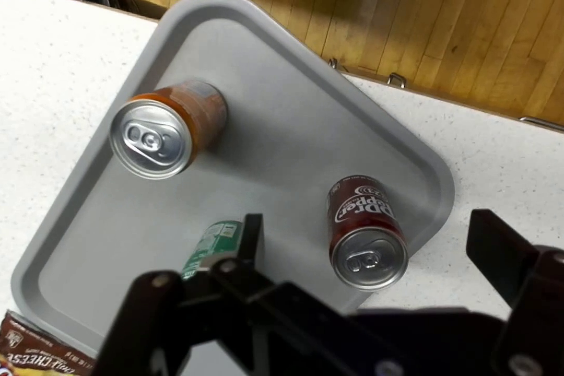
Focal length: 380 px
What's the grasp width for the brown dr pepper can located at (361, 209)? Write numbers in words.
two inches
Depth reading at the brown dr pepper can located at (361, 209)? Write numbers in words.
eleven inches
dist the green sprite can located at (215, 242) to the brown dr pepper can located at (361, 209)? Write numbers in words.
five inches
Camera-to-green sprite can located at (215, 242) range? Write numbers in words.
thirteen inches
